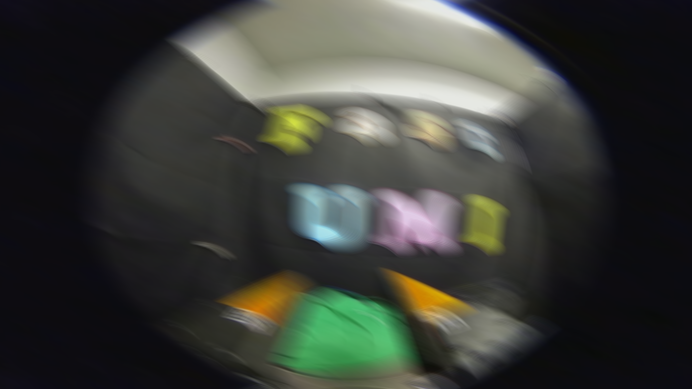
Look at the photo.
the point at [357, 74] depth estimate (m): 1.136
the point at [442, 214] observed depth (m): 0.792
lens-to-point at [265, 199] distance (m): 0.880
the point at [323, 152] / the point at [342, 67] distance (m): 1.157
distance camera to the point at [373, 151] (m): 0.904
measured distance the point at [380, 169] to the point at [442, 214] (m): 0.417
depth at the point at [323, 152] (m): 0.921
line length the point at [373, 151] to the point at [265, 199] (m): 0.664
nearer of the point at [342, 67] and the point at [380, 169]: point at [380, 169]
